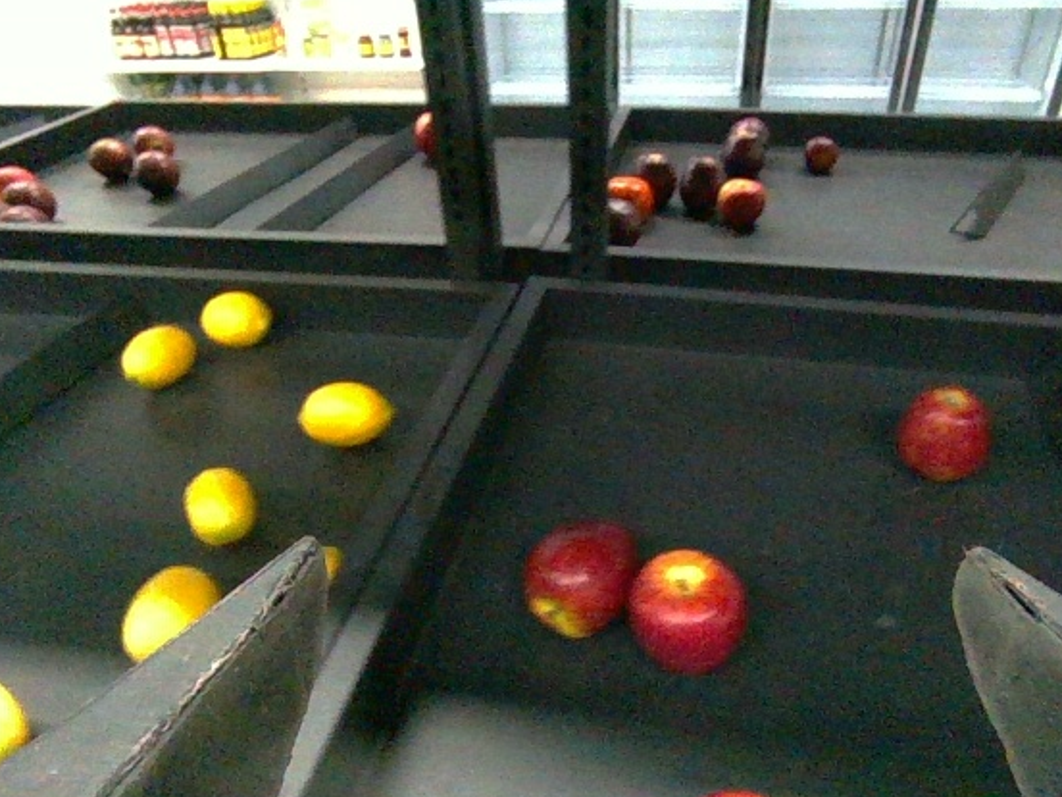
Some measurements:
the lemon at pixel (343, 414) longest visible dimension (mm):
93
d(the small yellow fruit at pixel (160, 353), the lemon at pixel (343, 414)) (mm):
297
camera-nearest of the small yellow fruit at pixel (160, 353) and the lemon at pixel (343, 414):
lemon
the lemon at pixel (343, 414) est. width (mm):
67
